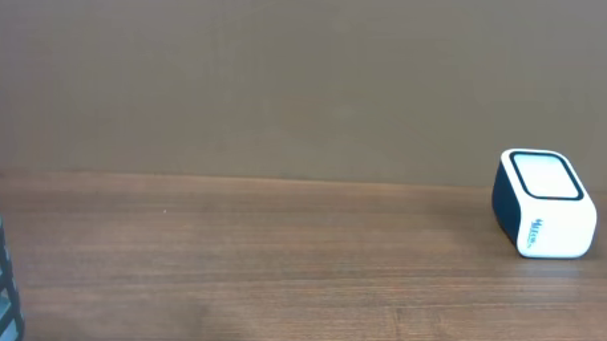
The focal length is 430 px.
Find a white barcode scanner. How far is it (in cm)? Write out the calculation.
Pixel: (545, 211)
Edges: (493, 203), (593, 203)
Apparent size = 593 - 493 = 100 px
Real size ≈ 11.0 cm
Distance from the camera = focal length * real size / apparent size = 430 * 11.0 / 100 = 47.3 cm
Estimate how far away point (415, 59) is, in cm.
54.8
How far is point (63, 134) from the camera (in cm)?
56.1
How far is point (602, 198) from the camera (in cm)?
64.6
